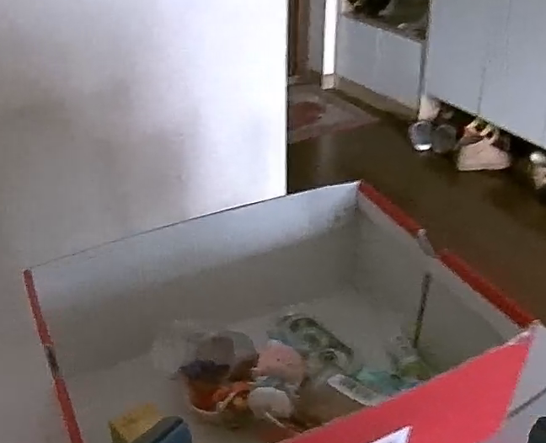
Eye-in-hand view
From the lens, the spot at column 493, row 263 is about 74.5 inches away.
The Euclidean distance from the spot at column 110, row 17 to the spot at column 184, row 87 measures 8.5 inches.
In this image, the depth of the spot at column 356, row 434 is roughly 12.5 inches.
